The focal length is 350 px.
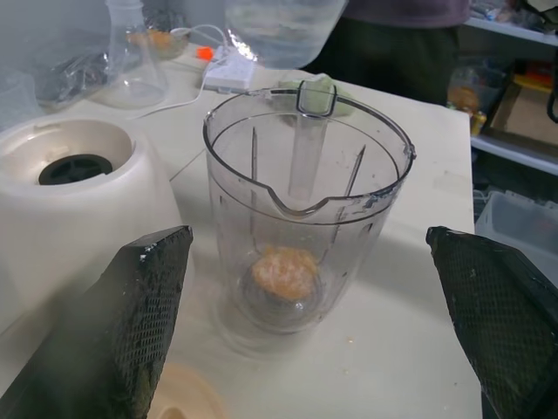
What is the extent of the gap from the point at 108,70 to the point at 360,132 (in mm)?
475

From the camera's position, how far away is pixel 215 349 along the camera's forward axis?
0.287 meters

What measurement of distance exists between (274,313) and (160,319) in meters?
0.203

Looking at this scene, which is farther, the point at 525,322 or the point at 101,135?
the point at 101,135

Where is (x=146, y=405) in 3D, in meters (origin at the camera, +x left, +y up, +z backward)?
(0.026, -0.039, -0.068)

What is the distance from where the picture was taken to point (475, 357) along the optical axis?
7.6cm

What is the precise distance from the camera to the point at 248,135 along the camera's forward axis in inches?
10.14

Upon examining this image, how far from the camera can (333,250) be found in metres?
0.208

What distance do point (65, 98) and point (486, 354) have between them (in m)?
0.625

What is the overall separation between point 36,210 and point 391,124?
226mm

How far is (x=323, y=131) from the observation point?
26.2cm

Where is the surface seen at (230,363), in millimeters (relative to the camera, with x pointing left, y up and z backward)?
(39, -124, -279)

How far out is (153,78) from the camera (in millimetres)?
586

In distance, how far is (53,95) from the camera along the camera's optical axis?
20.49 inches

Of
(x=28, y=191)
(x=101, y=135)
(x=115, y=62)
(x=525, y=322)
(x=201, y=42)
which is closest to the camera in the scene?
(x=525, y=322)

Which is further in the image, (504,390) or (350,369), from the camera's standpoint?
(350,369)

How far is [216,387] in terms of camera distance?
0.264 metres

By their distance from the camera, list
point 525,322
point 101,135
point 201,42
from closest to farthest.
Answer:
point 525,322 < point 101,135 < point 201,42

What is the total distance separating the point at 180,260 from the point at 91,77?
59.0 cm

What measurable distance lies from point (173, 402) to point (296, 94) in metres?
0.240

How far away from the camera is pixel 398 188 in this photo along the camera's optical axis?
0.610 feet

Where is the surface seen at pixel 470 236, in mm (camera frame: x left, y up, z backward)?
(-47, -6, -84)

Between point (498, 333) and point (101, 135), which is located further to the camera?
point (101, 135)
